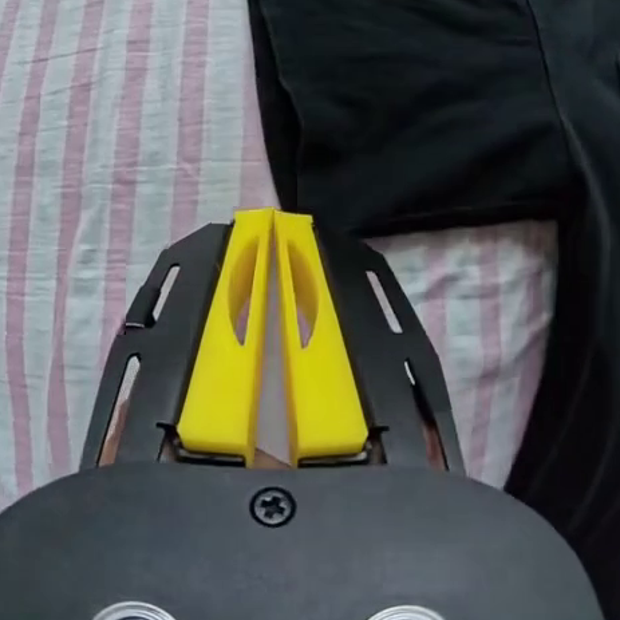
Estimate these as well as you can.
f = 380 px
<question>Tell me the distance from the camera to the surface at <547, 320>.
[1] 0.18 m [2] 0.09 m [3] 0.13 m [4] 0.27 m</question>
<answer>[4] 0.27 m</answer>
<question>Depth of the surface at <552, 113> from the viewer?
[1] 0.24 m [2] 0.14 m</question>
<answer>[1] 0.24 m</answer>
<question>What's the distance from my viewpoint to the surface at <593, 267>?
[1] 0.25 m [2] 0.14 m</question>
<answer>[1] 0.25 m</answer>
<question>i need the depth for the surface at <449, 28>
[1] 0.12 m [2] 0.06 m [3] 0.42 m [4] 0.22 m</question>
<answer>[4] 0.22 m</answer>
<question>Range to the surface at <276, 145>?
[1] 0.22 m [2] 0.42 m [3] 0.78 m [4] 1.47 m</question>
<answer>[1] 0.22 m</answer>
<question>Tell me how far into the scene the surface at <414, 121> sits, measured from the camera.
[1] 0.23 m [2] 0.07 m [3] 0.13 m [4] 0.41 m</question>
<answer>[1] 0.23 m</answer>
